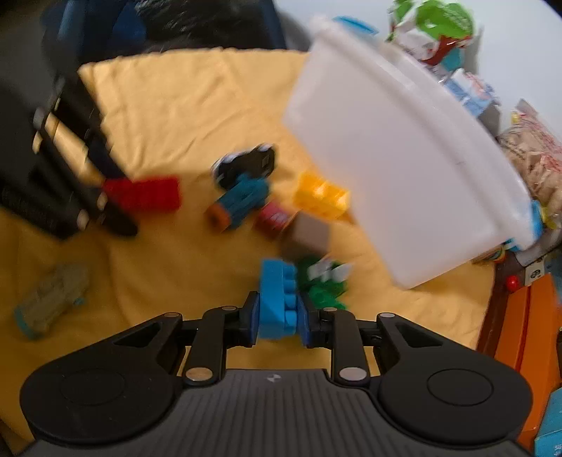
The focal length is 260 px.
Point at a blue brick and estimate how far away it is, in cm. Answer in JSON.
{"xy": [278, 299], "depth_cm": 13.7}
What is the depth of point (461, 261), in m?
0.17
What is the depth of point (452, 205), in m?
0.16
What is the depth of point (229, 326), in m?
0.09
